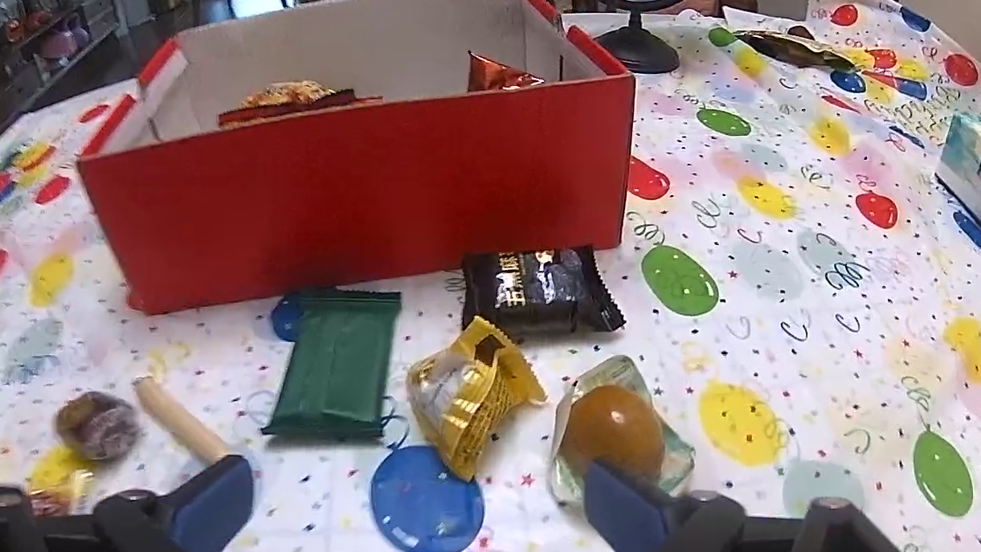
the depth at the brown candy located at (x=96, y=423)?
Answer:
23.4 cm
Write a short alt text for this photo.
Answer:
Gripper fingers reach toward small wrapped snacks in front of an open red box on a party tablecloth.
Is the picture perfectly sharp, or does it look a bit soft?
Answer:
It looks a bit soft, with some blur on the items near the bottom left.
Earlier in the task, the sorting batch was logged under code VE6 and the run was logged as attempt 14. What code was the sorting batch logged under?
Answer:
The sorting batch was logged under code VE6.
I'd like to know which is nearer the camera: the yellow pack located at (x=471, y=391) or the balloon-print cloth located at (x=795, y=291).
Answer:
the yellow pack
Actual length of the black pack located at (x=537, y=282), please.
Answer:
6.9 cm
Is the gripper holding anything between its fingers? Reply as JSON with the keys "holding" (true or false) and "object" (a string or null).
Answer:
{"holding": false, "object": null}
